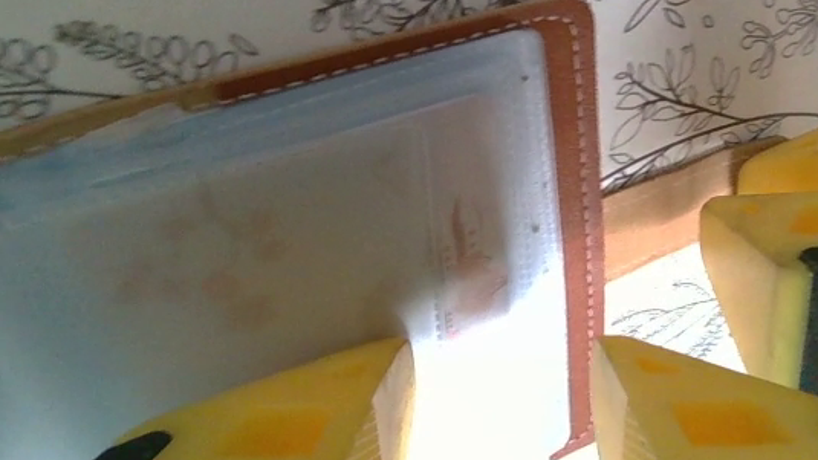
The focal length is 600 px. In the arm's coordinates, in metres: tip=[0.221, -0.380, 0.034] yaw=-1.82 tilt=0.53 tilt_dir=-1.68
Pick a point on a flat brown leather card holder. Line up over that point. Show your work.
Flat brown leather card holder: pixel (572, 159)
Spot straight below the gripper: (468, 325)
Error right in the picture ≈ 0.022 m
Error up in the picture ≈ 0.025 m
Picture right, in the arm's axes = (cos(yaw), sin(yaw)) = (cos(-1.82), sin(-1.82)) = (-0.247, -0.969)
Picture up, in the arm's axes = (-sin(yaw), cos(yaw)) = (0.969, -0.247)
Move = error right × picture right + error up × picture up = 0.022 × (-0.247, -0.969) + 0.025 × (0.969, -0.247) = (0.019, -0.027) m
New position = tip + move = (0.221, -0.380) + (0.019, -0.027) = (0.240, -0.407) m
Distance to move = √(0.019² + (-0.027)²) = 0.033 m
Lined up to begin with (within 0.02 m)? 0.033 ≥ 0.02, so no
